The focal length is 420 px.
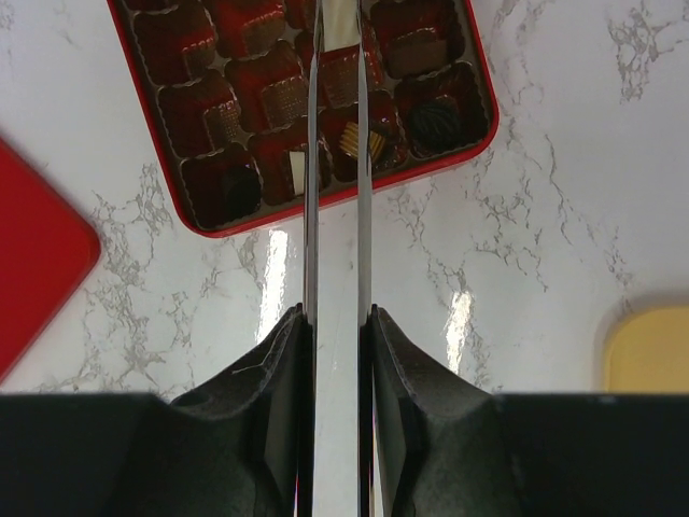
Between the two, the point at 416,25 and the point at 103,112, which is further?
the point at 103,112

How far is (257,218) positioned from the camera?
0.766 feet

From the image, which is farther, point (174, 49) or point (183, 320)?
point (183, 320)

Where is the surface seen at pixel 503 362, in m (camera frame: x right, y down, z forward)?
(0.108, 0.069, 0.281)

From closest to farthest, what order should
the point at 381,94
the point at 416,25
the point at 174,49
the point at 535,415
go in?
the point at 535,415 < the point at 381,94 < the point at 416,25 < the point at 174,49

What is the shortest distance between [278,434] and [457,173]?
0.744 ft

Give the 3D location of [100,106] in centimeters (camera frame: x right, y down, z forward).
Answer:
(-17.4, -11.0, 30.0)

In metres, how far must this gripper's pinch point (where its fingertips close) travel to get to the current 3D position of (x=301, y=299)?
0.150

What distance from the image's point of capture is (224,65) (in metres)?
0.230

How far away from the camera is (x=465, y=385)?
0.083 meters

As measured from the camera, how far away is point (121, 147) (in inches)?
11.87

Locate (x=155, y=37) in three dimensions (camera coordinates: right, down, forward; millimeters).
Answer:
(-111, -132, 248)

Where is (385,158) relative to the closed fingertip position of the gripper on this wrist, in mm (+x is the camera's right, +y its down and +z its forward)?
(28, -81, 105)

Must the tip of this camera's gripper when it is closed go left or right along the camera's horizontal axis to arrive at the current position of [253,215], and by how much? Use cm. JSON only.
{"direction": "left", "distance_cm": 4.8}

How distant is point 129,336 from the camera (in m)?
0.321

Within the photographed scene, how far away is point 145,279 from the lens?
12.29 inches

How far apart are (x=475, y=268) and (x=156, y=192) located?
9.03 inches

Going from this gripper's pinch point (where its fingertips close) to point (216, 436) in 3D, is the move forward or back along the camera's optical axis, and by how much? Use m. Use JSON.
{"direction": "back", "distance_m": 0.104}

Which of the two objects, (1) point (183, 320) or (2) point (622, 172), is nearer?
(2) point (622, 172)

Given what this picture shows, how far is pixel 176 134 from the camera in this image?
0.246m

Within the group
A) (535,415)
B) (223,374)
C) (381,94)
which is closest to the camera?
(535,415)

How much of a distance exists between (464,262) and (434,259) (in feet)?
0.064

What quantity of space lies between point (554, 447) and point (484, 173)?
25.7 centimetres

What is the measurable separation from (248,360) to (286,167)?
0.586 feet

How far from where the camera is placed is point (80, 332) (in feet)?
1.072

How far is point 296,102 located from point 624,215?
0.214m

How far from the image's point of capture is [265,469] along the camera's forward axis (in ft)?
0.217
